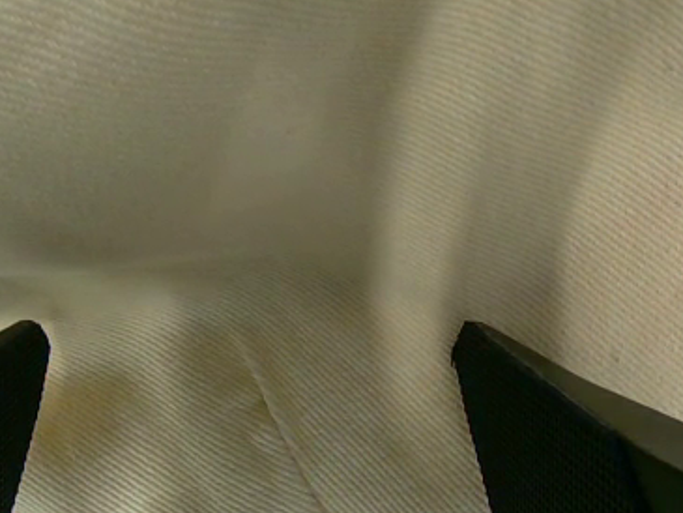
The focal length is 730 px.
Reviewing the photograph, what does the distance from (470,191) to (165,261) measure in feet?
0.176

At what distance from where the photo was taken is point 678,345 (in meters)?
0.138

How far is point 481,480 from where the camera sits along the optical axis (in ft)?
0.475

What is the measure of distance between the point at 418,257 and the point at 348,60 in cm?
5.3

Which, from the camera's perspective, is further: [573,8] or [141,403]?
[141,403]

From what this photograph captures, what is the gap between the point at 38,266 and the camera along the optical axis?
0.339 ft

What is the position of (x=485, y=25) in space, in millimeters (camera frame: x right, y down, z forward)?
(19, -30, 97)

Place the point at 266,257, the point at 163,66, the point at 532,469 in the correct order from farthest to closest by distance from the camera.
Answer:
the point at 266,257
the point at 532,469
the point at 163,66

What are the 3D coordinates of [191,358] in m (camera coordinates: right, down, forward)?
(-0.030, 0.021, 0.147)

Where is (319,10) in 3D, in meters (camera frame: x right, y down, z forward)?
(-0.003, -0.028, 0.082)

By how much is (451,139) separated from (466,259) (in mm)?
28

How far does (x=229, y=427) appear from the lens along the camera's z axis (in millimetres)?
147

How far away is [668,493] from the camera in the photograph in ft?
0.257

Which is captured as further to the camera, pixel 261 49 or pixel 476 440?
pixel 476 440

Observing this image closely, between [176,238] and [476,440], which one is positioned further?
[476,440]

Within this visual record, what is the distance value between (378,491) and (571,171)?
70mm

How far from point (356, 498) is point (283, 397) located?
24 mm

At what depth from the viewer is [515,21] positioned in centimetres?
9.8

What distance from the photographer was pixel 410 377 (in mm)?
144

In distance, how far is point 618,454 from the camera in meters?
0.088

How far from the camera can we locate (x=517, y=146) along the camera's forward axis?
12.1 cm

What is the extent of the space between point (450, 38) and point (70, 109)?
0.163ft

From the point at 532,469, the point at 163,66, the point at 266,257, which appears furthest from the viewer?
the point at 266,257
